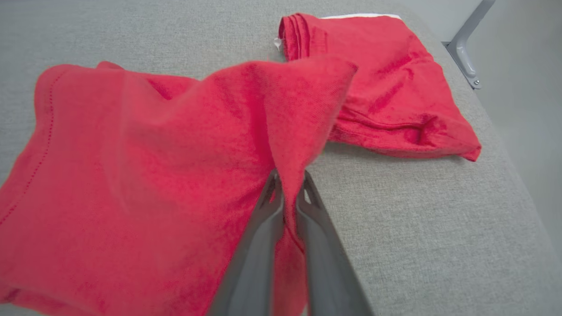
Q: Work out which of the spot at (437, 304) and the grey metal bracket at (458, 43) is closer to the camera.
A: The spot at (437, 304)
Q: the camera and the spot at (488, 173) more than 80 mm apart? Reply YES or NO.
A: YES
Q: Distance from the grey metal bracket at (458, 43) to the spot at (437, 304)? In millimeters, please.
A: 875 mm
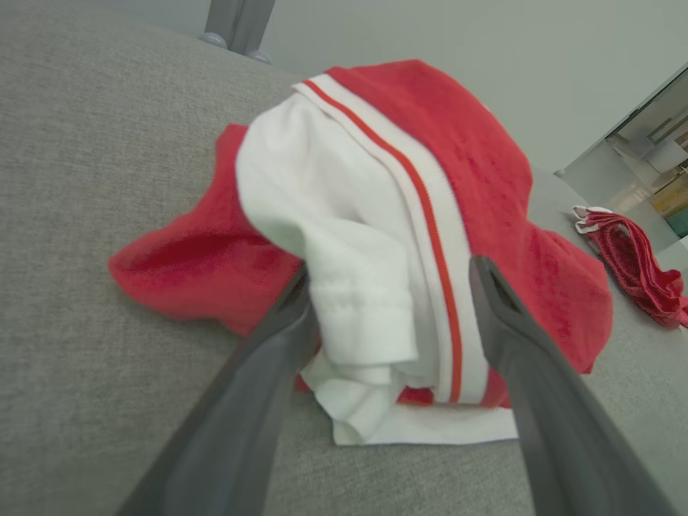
Q: Work out which of the spot at (658, 409) and the spot at (246, 354) is closer to the camera.
A: The spot at (246, 354)
Q: the camera and the spot at (651, 127) more than 5500 mm apart? Reply YES or NO.
A: NO
Q: Distance from the spot at (637, 23) to the spot at (251, 95)? In millimeters, please.
A: 864 mm
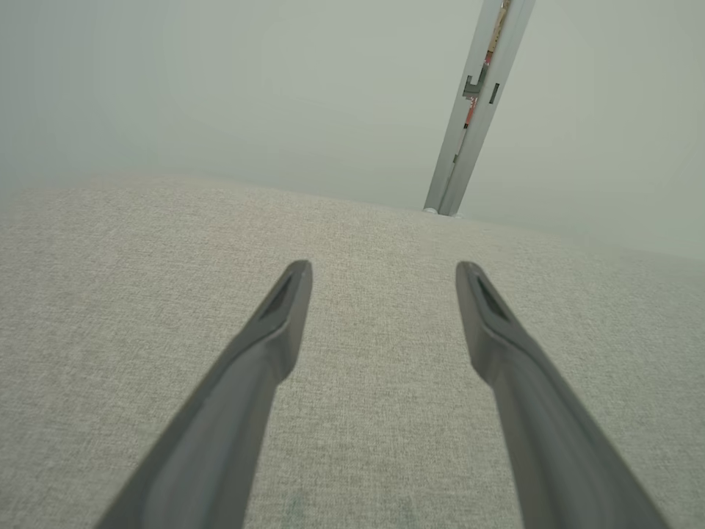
Q: Work out which of the spot at (214, 217) and the post at (472, 110) is closer to the camera.
A: The spot at (214, 217)
Q: the camera and the spot at (530, 167) more than 300 mm apart? Reply YES or NO.
A: YES
Q: Distance from the spot at (240, 67) to the post at (472, 110)? In millimeters, please.
A: 413 mm
